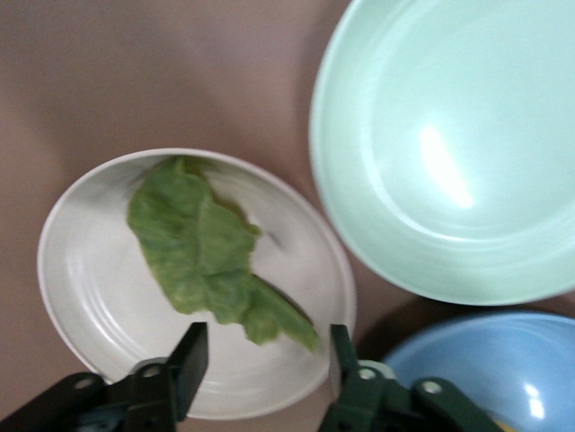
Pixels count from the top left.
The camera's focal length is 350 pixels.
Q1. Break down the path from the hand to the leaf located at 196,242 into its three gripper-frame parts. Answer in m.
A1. 0.047m left, 0.044m up and 0.051m forward

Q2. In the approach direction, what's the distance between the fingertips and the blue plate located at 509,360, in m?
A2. 0.074m

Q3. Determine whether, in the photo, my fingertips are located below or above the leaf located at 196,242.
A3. Below

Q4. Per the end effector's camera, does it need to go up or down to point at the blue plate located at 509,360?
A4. Down

